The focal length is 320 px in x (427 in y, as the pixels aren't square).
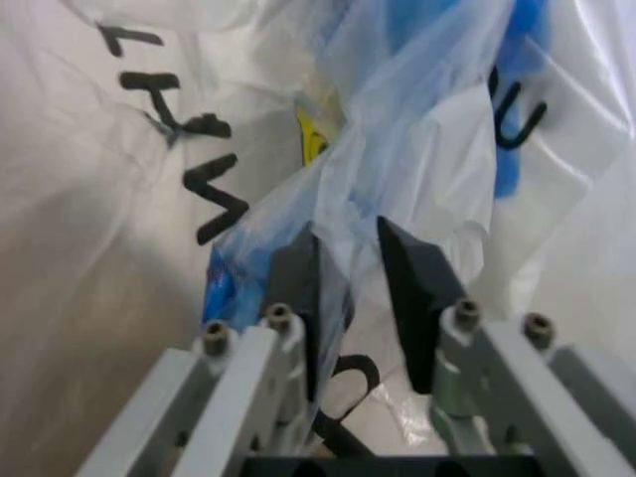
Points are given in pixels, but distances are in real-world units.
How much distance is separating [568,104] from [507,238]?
0.071 meters

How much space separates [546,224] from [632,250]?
0.089m

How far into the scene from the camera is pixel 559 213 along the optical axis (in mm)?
209

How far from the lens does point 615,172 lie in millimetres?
227

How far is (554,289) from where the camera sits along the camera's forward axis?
0.273 meters

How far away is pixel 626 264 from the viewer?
244mm

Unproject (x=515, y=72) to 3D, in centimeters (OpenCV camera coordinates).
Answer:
(12.4, -7.8, 19.6)

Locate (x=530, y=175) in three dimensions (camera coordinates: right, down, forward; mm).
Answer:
(141, -32, 208)

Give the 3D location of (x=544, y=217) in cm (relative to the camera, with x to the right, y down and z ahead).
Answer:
(15.3, -1.2, 21.2)

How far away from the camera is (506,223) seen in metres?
0.222

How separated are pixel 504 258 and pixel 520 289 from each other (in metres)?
0.021

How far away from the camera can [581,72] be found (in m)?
0.187

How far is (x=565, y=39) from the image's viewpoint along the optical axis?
18.5 cm

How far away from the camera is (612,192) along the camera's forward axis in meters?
0.232

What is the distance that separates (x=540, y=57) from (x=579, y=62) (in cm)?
2.1

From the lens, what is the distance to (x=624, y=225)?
0.236 meters
